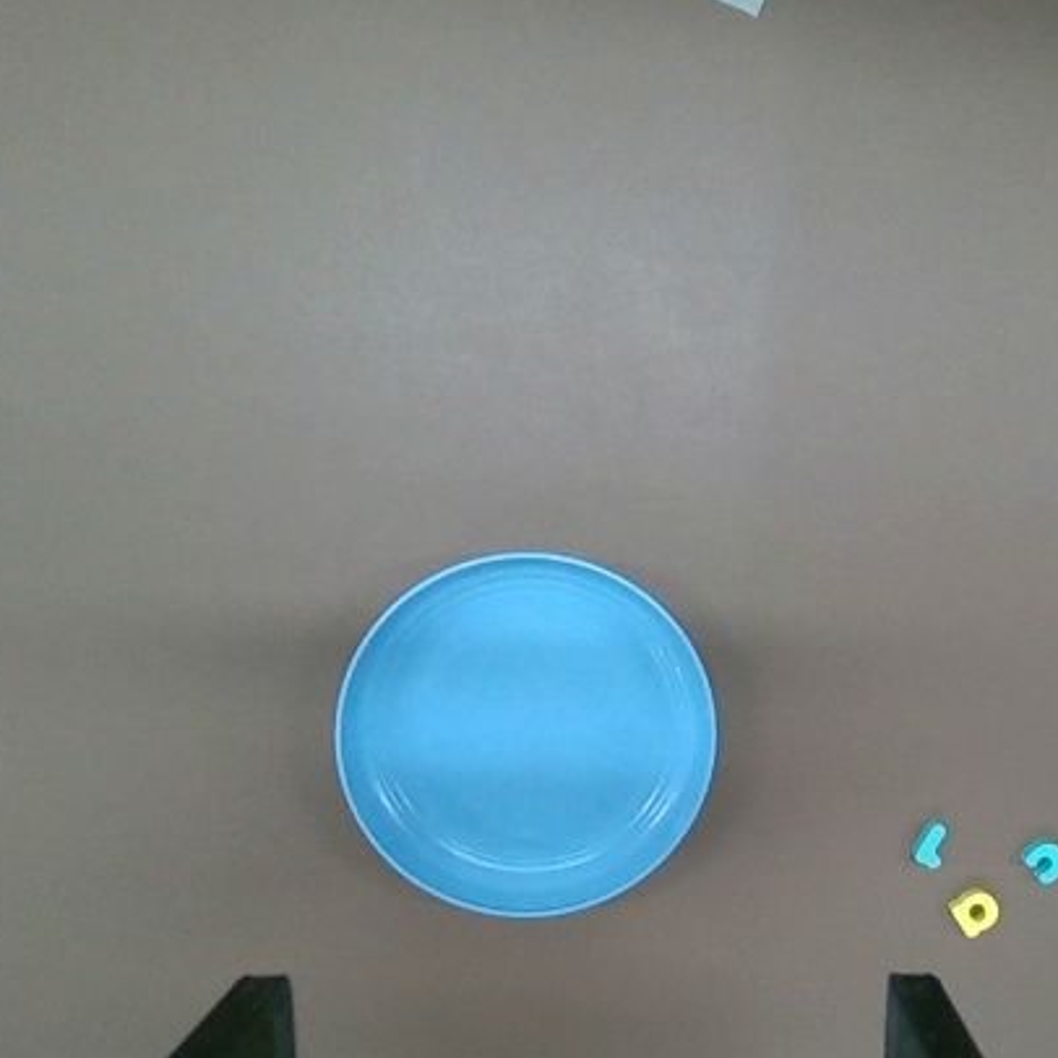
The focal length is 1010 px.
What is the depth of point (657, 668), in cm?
54.8
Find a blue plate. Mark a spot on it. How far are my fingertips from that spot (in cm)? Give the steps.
Where the fingertips would meet: at (593, 997), depth: about 16.4 cm
Blue plate: at (525, 715), depth: about 54.9 cm
Ahead = object depth - fingertip depth = 54.9 - 16.4 = 38.5 cm
Right of the fingertips: about -6.1 cm
Down from the fingertips: about -0.8 cm
Distance = sqrt(ahead^2 + right^2 + down^2) = sqrt(38.5^2 + (-6.1)^2 + (-0.8)^2) = 39.0 cm
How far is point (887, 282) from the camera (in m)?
0.531
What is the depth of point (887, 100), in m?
0.514
